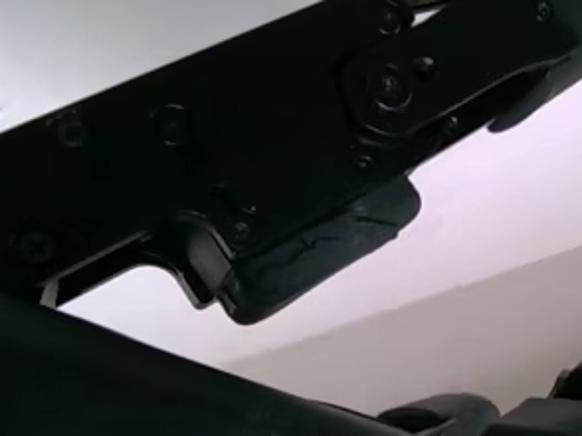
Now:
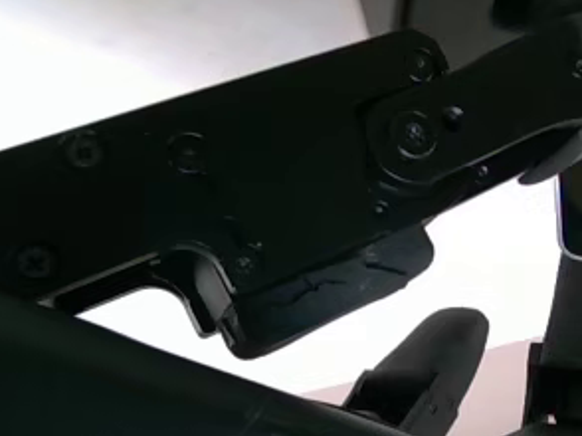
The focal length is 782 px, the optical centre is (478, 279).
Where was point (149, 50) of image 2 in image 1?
out of view
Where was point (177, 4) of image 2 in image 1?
out of view
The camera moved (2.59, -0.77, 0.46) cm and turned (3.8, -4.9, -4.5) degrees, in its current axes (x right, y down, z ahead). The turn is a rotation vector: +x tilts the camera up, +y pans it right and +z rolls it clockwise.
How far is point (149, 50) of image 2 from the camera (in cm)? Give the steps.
In image 1: out of view, so can't triangulate
Depth by eye ≈ 21.0 cm
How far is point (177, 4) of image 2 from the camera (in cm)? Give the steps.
In image 1: out of view, so can't triangulate
Depth by eye ≈ 19.7 cm
